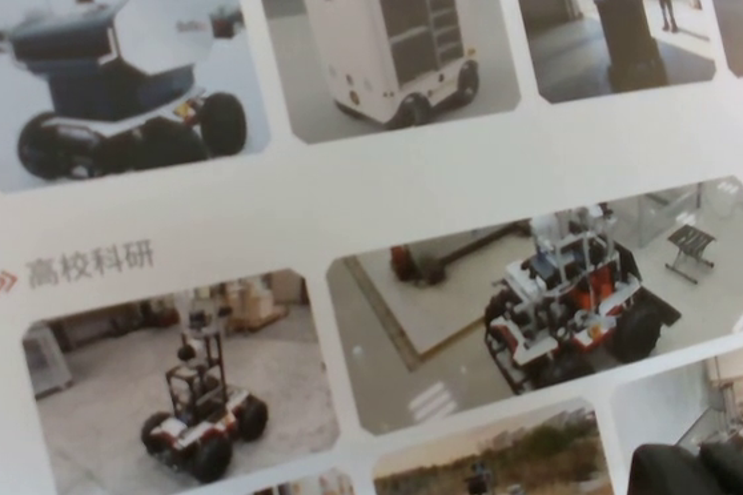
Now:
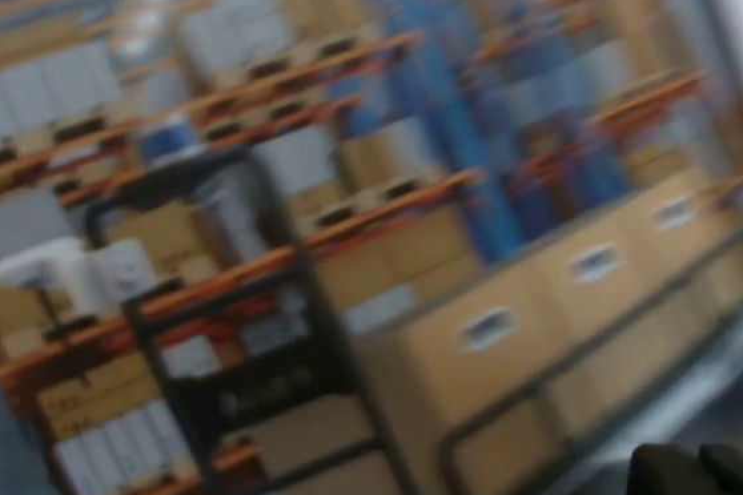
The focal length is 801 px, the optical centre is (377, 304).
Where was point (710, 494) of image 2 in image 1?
on the gripper
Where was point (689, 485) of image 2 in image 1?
on the gripper
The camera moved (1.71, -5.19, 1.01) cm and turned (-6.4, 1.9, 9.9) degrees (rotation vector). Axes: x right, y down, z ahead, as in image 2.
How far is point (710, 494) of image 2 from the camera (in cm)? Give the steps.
Same point in image 1: it moves with the camera, so can't triangulate
Depth by eye ≈ 9.4 cm
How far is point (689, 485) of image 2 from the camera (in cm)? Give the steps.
Same point in image 1: it moves with the camera, so can't triangulate
Depth by eye ≈ 9.6 cm
